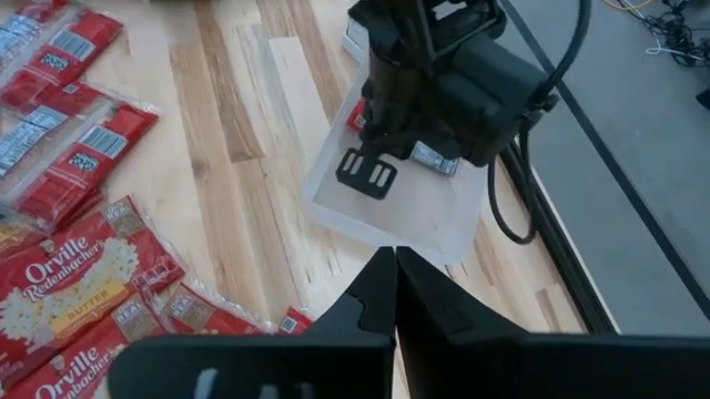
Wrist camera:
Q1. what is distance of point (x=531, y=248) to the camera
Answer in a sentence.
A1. It's 46.8 centimeters away.

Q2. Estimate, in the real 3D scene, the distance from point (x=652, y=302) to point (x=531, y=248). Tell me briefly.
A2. Close to 145.2 centimeters.

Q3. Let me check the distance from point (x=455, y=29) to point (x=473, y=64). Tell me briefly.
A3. 2.7 centimeters

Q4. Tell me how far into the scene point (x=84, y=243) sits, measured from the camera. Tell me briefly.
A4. Roughly 35.1 centimeters.

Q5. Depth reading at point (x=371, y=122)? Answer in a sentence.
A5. That's 35.5 centimeters.

